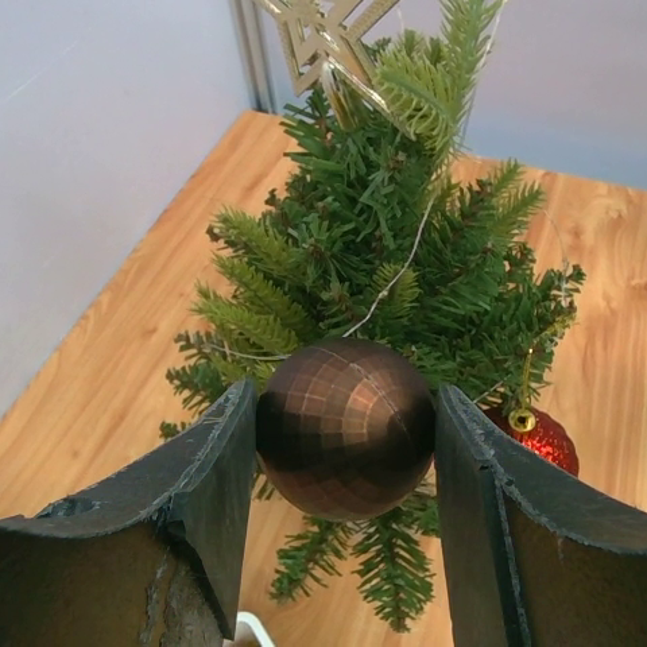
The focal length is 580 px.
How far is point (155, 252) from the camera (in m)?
0.712
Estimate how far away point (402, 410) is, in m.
0.138
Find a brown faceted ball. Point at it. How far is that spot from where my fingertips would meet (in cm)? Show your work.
Where the fingertips would meet: pixel (347, 397), depth: about 14.9 cm
Brown faceted ball: pixel (345, 427), depth: about 13.3 cm
Ahead = object depth - fingertip depth = 13.3 - 14.9 = -1.6 cm
Right of the fingertips: about 0.0 cm
Down from the fingertips: about 0.5 cm
Total distance = sqrt(ahead^2 + right^2 + down^2) = sqrt((-1.6)^2 + 0.0^2 + 0.5^2) = 1.7 cm
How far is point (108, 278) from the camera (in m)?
0.690
